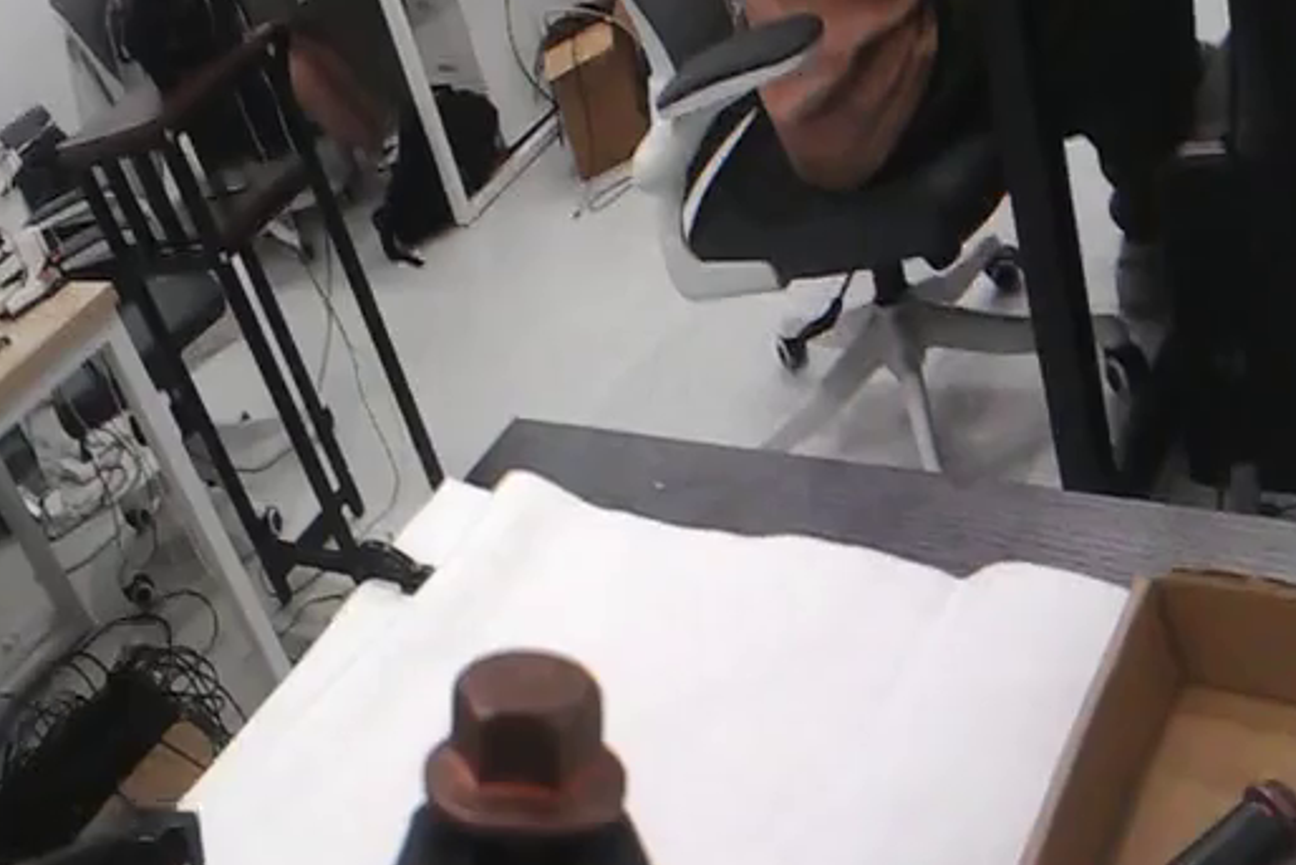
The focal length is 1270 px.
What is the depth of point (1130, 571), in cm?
52.4
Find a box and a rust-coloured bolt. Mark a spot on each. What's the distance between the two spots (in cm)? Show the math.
Box: pixel (588, 64), depth ≈ 326.9 cm
Rust-coloured bolt: pixel (528, 762), depth ≈ 10.8 cm
Gap in the image plane ≈ 121.9 cm
Depth gap = 326.9 - 10.8 = 316.1 cm
Straight-line distance = sqrt(gap in the image plane^2 + depth gap^2) = sqrt(121.9^2 + 316.1^2) = 338.8 cm
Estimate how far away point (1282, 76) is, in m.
1.069
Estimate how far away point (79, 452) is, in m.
2.434
